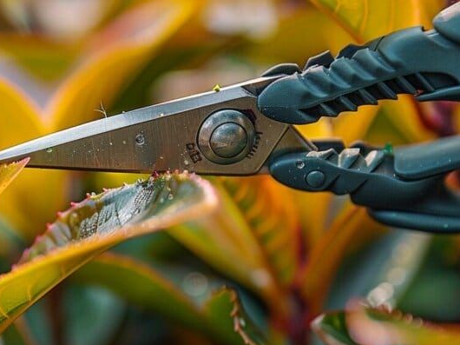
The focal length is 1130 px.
need width of the pivot screw
Answer in cm. Digits only.
1.1
Let me check the distance from the pivot screw near <226, 136> to the leaf with jagged margin near <75, 251>. Answer in cm. Digits only.
4.3
